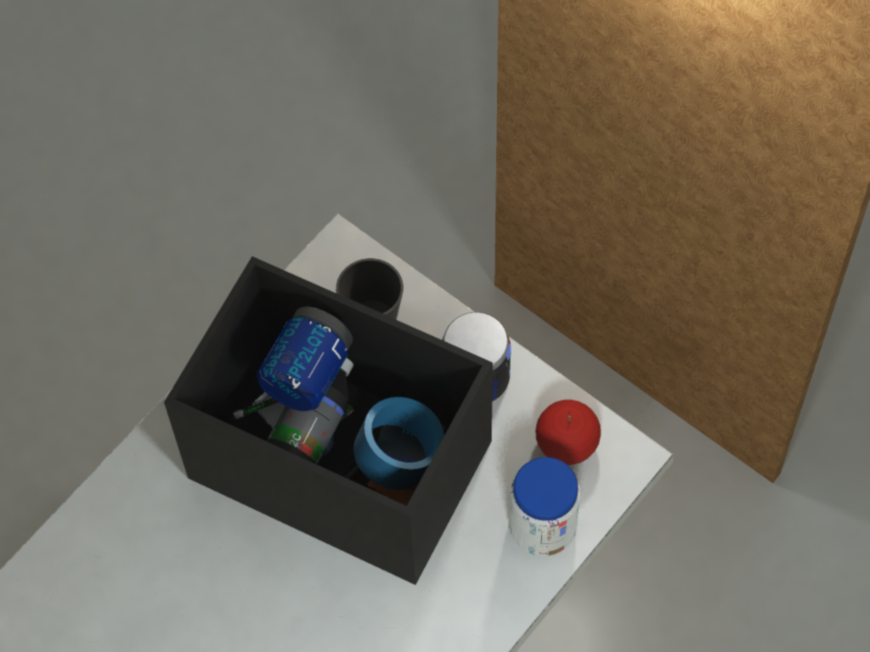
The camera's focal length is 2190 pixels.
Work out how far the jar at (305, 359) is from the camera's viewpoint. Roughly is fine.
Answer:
2.4 m
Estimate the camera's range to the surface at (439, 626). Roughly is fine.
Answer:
2.5 m
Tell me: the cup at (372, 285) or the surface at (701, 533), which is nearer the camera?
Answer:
the cup at (372, 285)
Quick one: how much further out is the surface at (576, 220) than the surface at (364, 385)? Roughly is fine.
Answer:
0.5 m
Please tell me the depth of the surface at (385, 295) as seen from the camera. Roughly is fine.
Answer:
2.7 m
